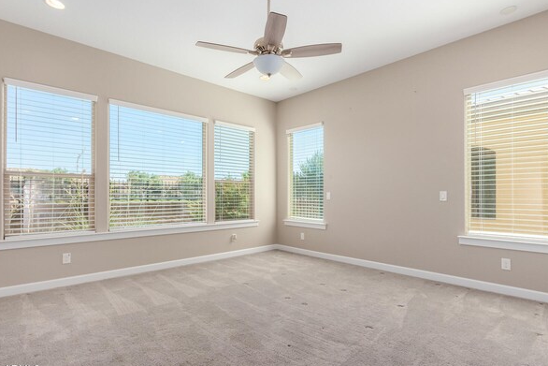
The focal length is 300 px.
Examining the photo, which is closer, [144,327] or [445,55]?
[144,327]

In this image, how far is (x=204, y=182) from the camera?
508cm

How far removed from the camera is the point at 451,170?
3.77 m

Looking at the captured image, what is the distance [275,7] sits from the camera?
3062mm

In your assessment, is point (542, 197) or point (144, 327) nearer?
point (144, 327)

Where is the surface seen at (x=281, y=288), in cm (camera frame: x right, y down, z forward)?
(10, 127, 361)

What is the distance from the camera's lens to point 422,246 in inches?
158

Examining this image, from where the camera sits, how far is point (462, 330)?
8.18ft

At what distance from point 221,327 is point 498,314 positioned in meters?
2.57

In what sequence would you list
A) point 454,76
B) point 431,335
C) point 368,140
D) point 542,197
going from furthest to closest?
point 368,140 → point 454,76 → point 542,197 → point 431,335

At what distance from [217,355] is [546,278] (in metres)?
3.37

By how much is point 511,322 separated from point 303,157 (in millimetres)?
3853

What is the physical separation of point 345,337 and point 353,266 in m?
2.40

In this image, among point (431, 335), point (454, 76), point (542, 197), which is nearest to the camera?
point (431, 335)

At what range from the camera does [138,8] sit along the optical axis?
3.11 m

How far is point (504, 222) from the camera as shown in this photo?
11.2 ft

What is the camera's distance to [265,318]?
2.75 metres

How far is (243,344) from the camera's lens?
2272mm

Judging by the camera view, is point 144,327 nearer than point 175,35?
Yes

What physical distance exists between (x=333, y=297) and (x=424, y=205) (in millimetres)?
1804

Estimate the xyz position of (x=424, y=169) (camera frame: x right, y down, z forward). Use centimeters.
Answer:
(201, -17, 403)

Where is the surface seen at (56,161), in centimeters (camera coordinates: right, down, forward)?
(-264, -26, 367)

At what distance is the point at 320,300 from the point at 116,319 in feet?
6.51
